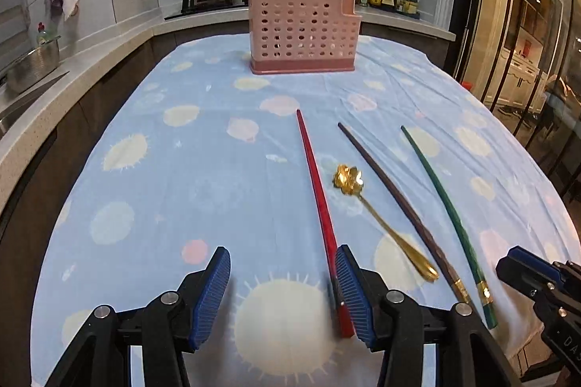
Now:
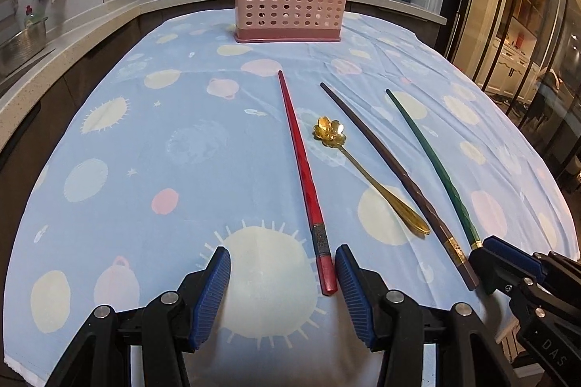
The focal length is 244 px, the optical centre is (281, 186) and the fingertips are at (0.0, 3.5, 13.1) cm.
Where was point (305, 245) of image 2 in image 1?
[326, 295]
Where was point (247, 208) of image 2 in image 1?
[273, 260]
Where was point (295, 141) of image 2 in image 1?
[316, 189]
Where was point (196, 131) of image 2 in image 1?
[219, 178]
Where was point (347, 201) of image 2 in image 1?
[365, 250]
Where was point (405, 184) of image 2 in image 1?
[418, 229]
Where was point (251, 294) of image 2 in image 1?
[279, 338]
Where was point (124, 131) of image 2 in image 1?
[146, 172]
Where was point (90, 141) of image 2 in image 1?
[113, 180]
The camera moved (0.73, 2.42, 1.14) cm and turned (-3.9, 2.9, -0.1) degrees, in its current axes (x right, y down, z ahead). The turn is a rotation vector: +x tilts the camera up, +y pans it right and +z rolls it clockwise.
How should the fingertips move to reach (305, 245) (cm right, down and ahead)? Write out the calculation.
In image 1: (326, 295)
Lens distortion: too large to triangulate
Estimated depth ≈ 13.2 cm
Right of the camera = (x − centre x) × depth / focal length = (305 − 281) × 13.2 / 244 = 1.3 cm
Down from the camera = (y − centre y) × depth / focal length = (245 − 186) × 13.2 / 244 = 3.2 cm
From the fingertips = (right, down, depth) − fingertips = (1.3, 3.2, 13.2) − (0.0, 3.5, 13.1) = (1.3, -0.3, 0.1) cm
If I closed now, would that point be between the fingertips? yes
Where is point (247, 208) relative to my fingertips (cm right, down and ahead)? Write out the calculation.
In image 1: (273, 260)
Lens distortion: small
Corrected for the turn = (273, 260) rotated by (3.9, -2.9, 0.1) degrees = (261, 242)
Shift in y = 242 − 208 = 34 px
Pixels from centre = 242 − 186 = 56 px
Depth = (focal length × move down − pixels from centre × move ahead) / shift = (244 × 2.42 − 56 × 1.14) / 34 = (590.48 − 63.84) / 34 = 526.64 / 34 = 15.5 cm
Right of the camera = (x − centre x) × depth / focal length = (247 − 281) × 15.5 / 244 = -2.2 cm
Down from the camera = (y − centre y) × depth / focal length = (208 − 186) × 15.5 / 244 = 1.4 cm
From the fingertips = (right, down, depth) − fingertips = (-2.2, 1.4, 15.5) − (0.0, 3.5, 13.1) = (-2.2, -2.1, 2.4) cm
If I closed now, would that point be between the fingertips? no
